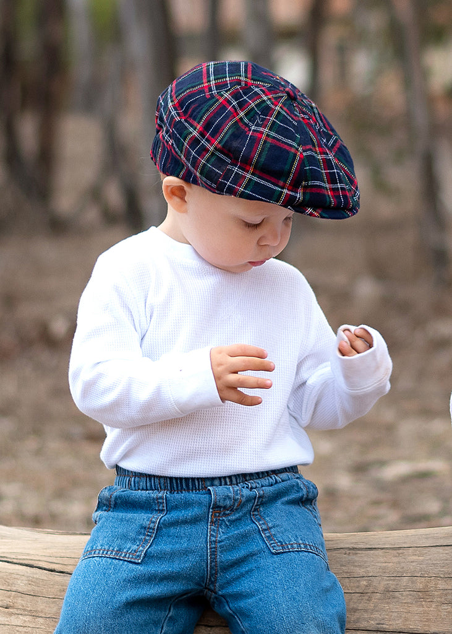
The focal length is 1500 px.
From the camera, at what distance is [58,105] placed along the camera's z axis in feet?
64.0

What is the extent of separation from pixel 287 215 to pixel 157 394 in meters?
0.45

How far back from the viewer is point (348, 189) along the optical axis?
2.88 metres

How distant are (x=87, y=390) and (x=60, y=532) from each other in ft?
3.78

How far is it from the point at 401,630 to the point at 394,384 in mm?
6241

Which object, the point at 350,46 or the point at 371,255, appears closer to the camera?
the point at 371,255

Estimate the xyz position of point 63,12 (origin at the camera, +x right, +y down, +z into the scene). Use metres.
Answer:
(-2.10, -3.94, 19.45)

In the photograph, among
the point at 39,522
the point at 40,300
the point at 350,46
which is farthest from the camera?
the point at 350,46

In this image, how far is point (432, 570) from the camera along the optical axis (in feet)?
11.1

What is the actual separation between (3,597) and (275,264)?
965mm

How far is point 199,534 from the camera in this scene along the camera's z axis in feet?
9.74

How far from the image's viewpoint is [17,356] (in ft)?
34.1

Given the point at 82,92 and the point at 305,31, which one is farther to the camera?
the point at 82,92

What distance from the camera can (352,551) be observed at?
3543 millimetres

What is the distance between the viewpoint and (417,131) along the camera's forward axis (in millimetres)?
11258

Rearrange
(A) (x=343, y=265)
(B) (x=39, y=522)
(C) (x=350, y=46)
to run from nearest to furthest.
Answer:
(B) (x=39, y=522)
(A) (x=343, y=265)
(C) (x=350, y=46)

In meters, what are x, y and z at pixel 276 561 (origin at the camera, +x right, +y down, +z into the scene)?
(0.10, 0.47, 2.91)

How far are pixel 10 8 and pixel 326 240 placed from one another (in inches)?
180

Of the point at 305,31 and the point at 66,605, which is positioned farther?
the point at 305,31

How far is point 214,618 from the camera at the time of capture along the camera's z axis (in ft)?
10.4

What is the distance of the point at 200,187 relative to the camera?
9.78ft

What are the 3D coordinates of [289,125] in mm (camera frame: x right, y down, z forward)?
(119, -357, 2811)

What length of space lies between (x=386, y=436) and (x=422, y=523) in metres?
2.06
